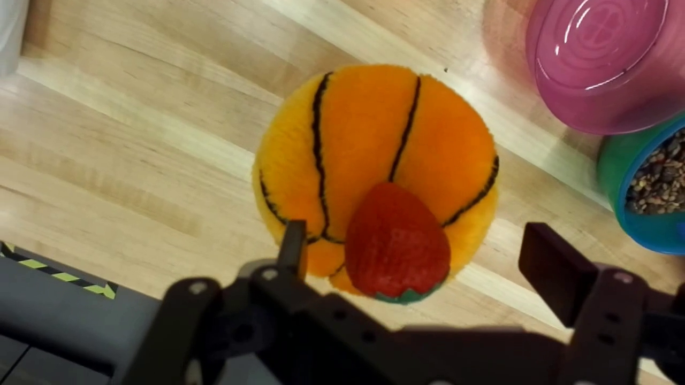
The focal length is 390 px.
| the pink bowl near (599, 64) to the red ball near (396, 243) dist | 0.23 metres |
| the red ball width estimate | 0.04 metres |
